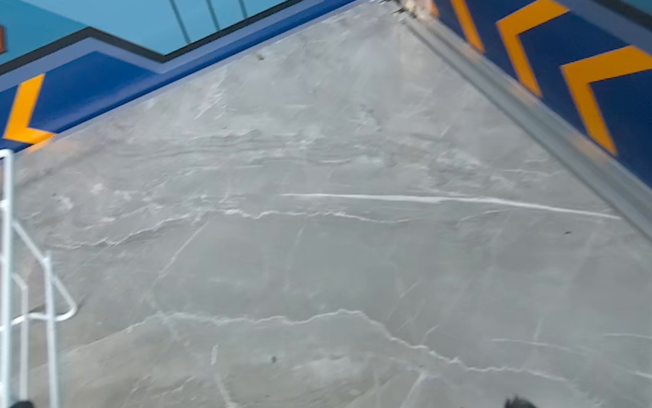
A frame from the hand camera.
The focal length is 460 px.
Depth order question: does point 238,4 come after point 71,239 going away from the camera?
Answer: Yes
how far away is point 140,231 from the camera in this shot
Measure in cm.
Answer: 38.0 centimeters
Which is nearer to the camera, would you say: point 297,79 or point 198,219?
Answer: Point 198,219
